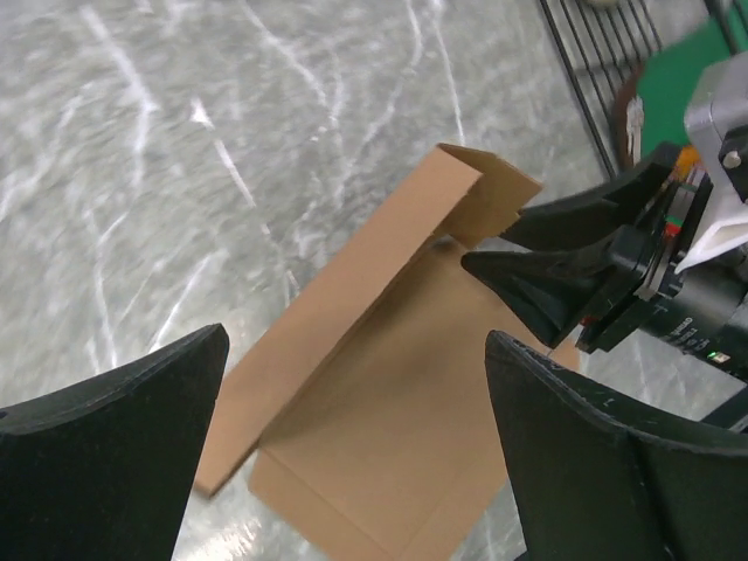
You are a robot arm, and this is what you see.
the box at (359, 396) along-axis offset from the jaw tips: 0.071 m
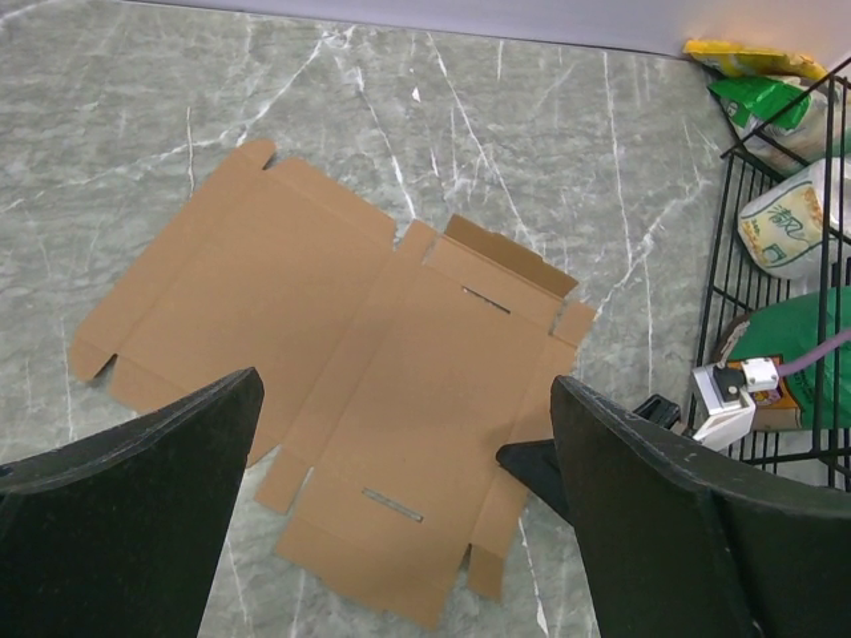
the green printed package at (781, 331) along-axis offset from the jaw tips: 0.199 m
